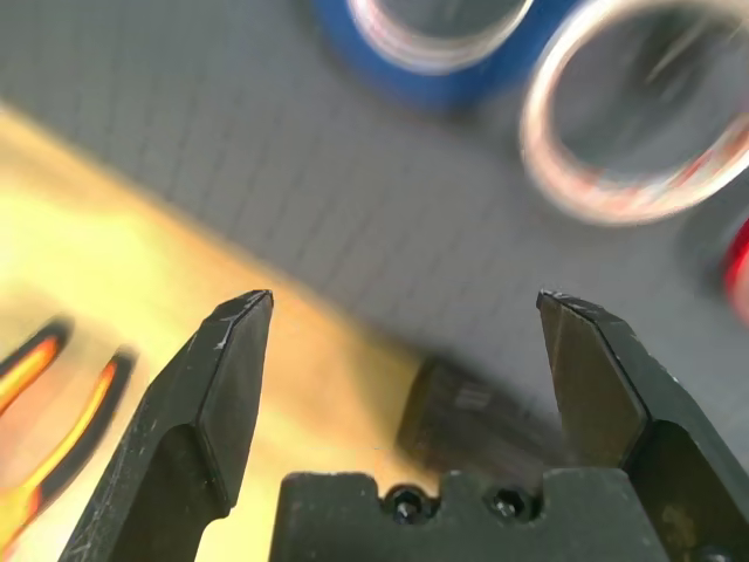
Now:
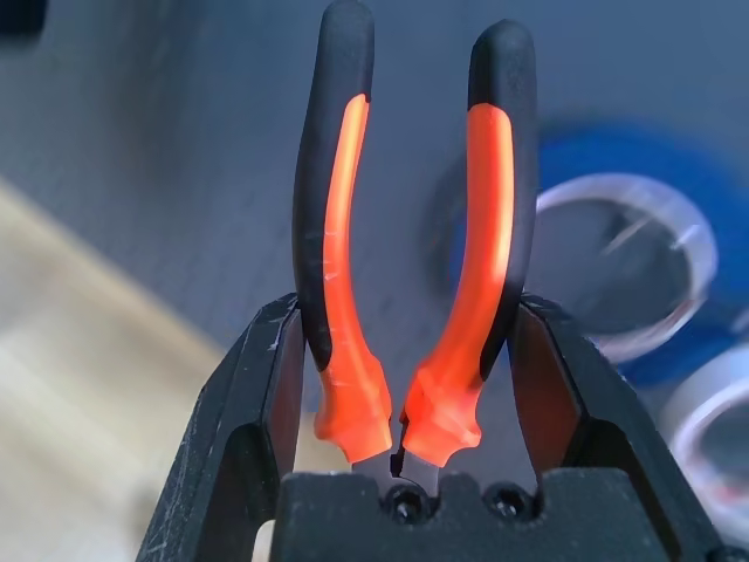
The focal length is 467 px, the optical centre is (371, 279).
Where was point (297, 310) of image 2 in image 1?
on the gripper
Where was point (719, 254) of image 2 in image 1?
out of view
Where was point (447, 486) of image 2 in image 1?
on the gripper
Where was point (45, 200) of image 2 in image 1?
out of view
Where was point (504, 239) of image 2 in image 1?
out of view
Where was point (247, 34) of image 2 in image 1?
out of view
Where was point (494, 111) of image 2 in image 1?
out of view
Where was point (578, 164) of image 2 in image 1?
out of view
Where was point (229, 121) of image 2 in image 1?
out of view
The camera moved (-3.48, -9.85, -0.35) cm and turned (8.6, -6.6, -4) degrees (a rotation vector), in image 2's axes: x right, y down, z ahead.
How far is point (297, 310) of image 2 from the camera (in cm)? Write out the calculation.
In image 1: it moves with the camera, so can't triangulate
Depth by eye ~ 12.0 cm
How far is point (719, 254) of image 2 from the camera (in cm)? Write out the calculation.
In image 1: out of view, so can't triangulate
Depth by eye ~ 17.2 cm
